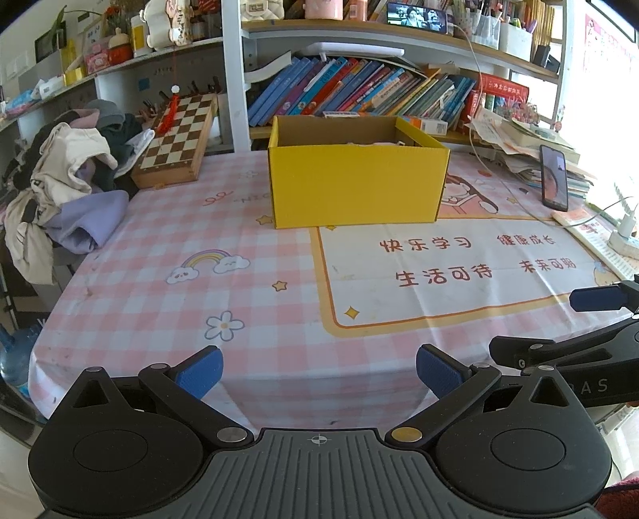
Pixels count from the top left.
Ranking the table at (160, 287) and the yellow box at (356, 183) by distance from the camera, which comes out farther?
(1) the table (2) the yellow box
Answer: (2)
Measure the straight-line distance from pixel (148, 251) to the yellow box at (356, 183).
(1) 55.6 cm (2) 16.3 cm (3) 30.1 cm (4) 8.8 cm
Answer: (3)
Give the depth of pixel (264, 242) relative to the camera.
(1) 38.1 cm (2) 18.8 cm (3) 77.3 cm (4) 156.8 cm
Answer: (1)
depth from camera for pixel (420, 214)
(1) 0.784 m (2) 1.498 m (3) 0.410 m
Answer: (3)
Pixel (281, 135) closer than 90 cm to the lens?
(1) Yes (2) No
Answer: (1)
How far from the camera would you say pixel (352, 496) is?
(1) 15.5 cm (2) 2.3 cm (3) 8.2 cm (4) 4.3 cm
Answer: (4)
